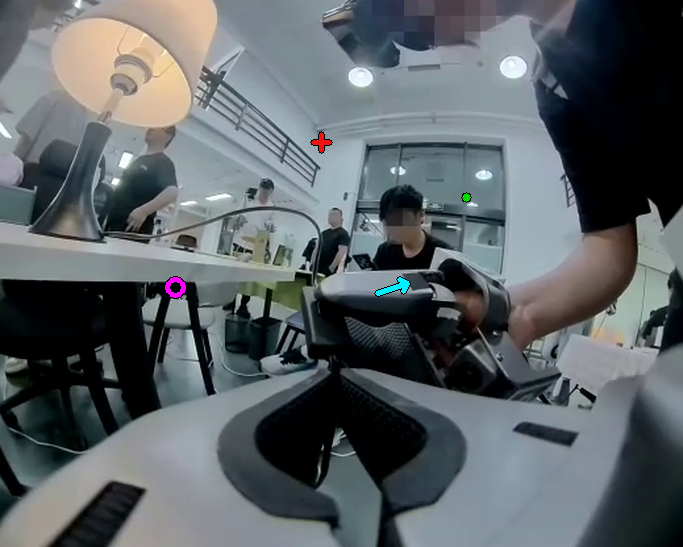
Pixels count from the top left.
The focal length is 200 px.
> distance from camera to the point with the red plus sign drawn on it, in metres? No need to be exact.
Approx. 5.1 meters
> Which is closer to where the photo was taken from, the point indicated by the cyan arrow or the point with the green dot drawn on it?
The point indicated by the cyan arrow
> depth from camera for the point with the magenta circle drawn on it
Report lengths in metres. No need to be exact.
Approx. 0.6 meters
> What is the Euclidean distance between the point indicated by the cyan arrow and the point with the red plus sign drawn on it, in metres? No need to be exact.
Approx. 6.3 meters
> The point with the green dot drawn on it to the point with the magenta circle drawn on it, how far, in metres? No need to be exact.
Approx. 5.1 meters
